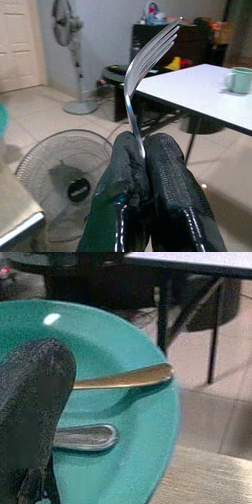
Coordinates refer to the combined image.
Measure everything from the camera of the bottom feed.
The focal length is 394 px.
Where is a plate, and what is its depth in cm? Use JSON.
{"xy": [117, 485], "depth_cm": 15.8}
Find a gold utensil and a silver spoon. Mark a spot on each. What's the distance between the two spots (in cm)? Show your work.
Gold utensil: pixel (123, 377), depth: about 20.3 cm
Silver spoon: pixel (84, 436), depth: about 18.7 cm
Gap across the image: about 3.1 cm
Depth gap = 20.3 - 18.7 = 1.6 cm
Distance = sqrt(gap across the image^2 + depth gap^2) = sqrt(3.1^2 + 1.6^2) = 3.5 cm
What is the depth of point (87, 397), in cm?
21.3
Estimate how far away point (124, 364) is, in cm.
22.0
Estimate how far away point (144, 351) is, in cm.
22.0
